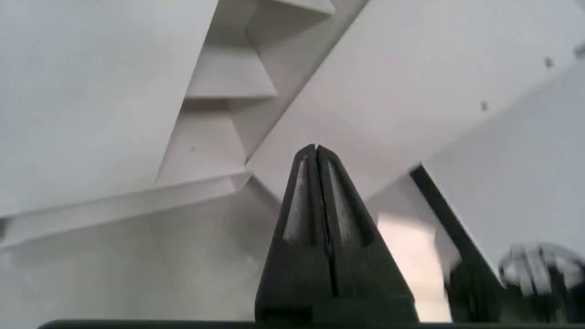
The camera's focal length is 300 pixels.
Query: What distance is pixel (x=238, y=110) from the camera at?
Result: That's 59 cm.
